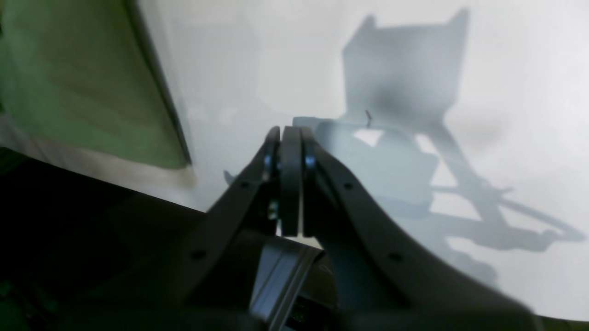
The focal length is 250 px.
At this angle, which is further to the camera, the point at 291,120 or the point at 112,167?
the point at 112,167

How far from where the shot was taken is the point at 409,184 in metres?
0.127

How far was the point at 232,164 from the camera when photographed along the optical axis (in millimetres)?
171

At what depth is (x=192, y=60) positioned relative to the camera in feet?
0.453

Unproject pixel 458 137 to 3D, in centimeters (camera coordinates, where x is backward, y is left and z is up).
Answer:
(-10.6, -6.9, 1.2)

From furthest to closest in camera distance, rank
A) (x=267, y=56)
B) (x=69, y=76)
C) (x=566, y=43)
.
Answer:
(x=69, y=76)
(x=267, y=56)
(x=566, y=43)

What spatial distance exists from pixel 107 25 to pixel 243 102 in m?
0.093

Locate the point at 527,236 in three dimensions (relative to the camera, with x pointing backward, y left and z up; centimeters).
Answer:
(-11.8, -11.0, -3.4)

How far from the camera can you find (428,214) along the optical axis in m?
0.132

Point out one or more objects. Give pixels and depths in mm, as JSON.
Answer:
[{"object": "shirt", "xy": [69, 82], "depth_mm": 190}]

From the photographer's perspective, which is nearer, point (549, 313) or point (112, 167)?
point (549, 313)

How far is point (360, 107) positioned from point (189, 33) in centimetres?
9.5

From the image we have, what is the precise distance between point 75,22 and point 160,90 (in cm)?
6.6

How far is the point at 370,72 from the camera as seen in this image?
0.106 meters

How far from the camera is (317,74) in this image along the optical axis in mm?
116

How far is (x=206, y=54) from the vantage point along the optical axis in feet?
0.434

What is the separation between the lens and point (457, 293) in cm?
4.9

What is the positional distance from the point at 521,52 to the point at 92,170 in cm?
34.0
